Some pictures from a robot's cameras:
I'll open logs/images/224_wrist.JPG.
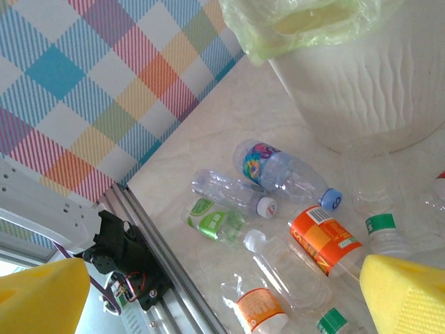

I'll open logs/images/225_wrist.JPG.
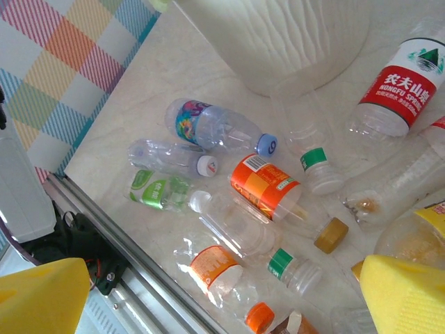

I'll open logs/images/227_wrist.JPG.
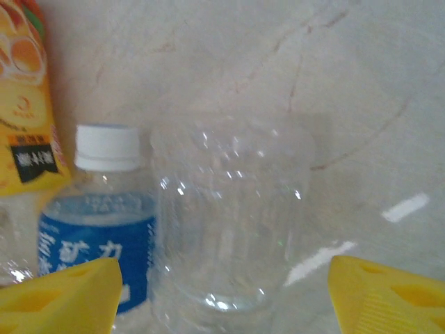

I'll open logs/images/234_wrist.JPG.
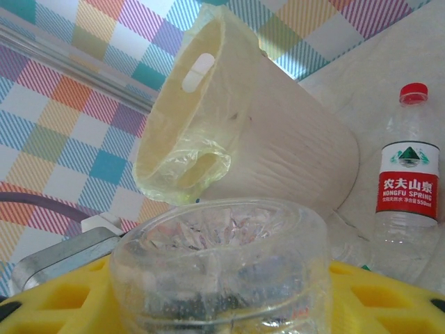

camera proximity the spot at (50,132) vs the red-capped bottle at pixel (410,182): the red-capped bottle at pixel (410,182)
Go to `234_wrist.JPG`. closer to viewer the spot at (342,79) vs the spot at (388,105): the spot at (388,105)
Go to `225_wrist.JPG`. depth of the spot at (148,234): 476mm
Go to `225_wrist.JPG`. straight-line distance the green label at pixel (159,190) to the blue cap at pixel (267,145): 179mm
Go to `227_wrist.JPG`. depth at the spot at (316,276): 152mm
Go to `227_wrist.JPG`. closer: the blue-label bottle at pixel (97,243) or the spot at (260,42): the blue-label bottle at pixel (97,243)
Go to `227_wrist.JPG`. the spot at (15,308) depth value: 66mm
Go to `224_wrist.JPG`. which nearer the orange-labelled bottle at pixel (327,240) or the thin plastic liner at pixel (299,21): the thin plastic liner
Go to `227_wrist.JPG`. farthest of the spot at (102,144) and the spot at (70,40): the spot at (70,40)
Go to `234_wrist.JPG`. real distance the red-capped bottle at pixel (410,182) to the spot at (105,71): 833mm
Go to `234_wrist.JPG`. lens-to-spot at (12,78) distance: 730mm
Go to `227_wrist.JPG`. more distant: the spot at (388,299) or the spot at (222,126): the spot at (222,126)
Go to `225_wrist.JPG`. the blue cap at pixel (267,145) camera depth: 372mm
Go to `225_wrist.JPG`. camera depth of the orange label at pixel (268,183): 332mm
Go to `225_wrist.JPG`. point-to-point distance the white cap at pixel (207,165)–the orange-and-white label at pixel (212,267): 149mm
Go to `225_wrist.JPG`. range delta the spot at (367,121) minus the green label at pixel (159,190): -110mm
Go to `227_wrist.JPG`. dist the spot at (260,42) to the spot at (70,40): 126mm
